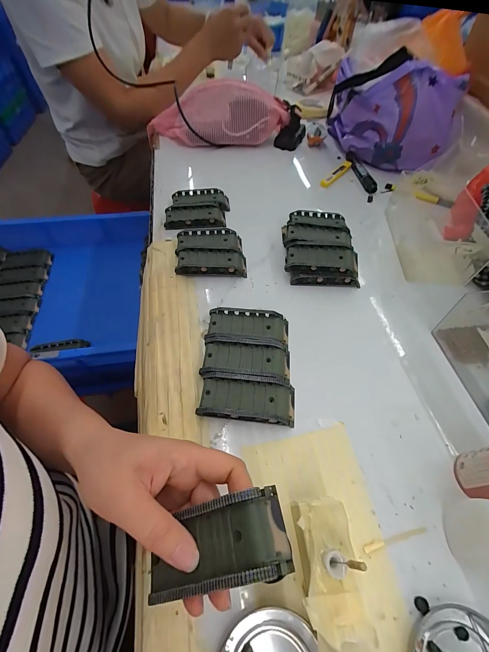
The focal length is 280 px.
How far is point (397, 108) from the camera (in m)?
0.500
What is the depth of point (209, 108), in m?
0.565
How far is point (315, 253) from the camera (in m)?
0.410
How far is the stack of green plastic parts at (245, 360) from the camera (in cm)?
31.8
